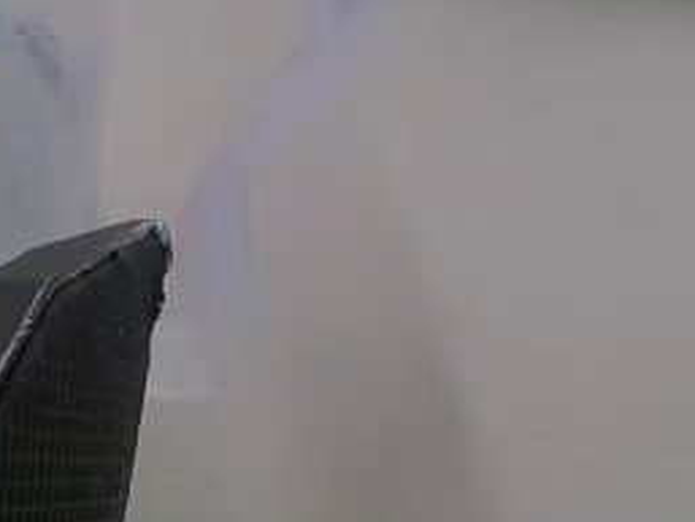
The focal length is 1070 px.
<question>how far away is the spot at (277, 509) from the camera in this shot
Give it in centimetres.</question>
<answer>14.2 cm.</answer>
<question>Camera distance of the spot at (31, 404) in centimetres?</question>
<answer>6.8 cm.</answer>
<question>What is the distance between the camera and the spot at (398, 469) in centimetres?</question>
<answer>15.2 cm.</answer>
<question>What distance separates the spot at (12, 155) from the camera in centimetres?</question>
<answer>14.7 cm.</answer>
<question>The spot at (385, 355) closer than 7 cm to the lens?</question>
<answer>No.</answer>
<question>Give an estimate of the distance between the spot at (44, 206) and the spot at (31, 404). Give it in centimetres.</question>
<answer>8.1 cm.</answer>
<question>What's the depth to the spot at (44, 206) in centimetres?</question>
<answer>14.5 cm.</answer>
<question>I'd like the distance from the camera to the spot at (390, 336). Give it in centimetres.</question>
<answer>16.4 cm.</answer>
